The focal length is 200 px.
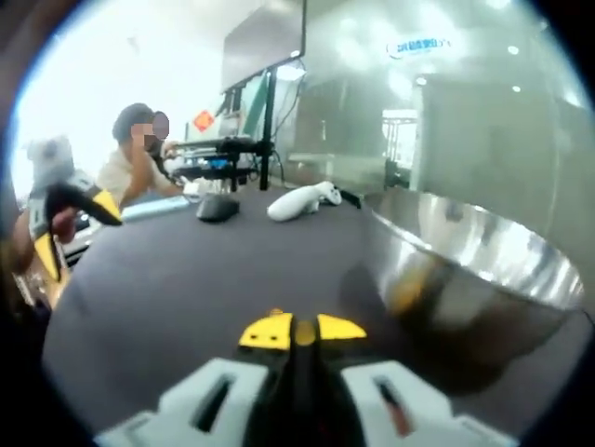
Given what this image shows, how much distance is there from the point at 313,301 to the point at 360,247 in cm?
13.0

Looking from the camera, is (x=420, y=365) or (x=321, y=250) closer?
(x=420, y=365)

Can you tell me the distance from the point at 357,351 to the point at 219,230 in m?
0.256

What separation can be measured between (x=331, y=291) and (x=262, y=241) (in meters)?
0.122

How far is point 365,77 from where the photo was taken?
1.724 ft

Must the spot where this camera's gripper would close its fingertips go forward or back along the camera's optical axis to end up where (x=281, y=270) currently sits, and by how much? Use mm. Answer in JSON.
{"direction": "forward", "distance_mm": 64}

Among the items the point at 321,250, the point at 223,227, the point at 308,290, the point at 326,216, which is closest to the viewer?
the point at 308,290

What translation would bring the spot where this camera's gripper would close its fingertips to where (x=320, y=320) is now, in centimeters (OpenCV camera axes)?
(-0.3, -0.2, -2.9)

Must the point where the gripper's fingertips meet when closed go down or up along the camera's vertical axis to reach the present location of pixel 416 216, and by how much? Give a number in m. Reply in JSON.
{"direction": "up", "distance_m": 0.063}

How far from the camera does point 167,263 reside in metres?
0.174

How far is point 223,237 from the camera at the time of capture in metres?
0.250

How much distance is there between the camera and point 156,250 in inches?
7.49

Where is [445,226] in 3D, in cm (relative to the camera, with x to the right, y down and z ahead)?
(14.6, 0.2, 16.4)

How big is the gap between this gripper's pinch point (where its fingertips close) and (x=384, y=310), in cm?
6.0

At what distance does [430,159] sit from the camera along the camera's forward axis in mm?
431

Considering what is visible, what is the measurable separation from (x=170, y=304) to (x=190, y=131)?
13.703 feet

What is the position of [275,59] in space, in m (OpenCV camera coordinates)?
(-0.093, -0.529, 0.452)

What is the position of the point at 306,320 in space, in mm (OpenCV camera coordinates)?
(1, 70, 132)

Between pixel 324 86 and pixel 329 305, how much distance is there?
88.9 cm

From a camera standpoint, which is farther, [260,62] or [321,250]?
[260,62]

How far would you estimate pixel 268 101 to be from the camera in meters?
0.682

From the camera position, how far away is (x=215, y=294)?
0.145 meters

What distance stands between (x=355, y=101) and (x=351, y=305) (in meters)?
0.703

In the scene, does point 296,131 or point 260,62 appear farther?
point 296,131

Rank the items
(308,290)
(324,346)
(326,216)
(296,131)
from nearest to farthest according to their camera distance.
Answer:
(324,346) → (308,290) → (326,216) → (296,131)

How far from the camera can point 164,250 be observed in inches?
7.73

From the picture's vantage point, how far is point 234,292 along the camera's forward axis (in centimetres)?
15.2
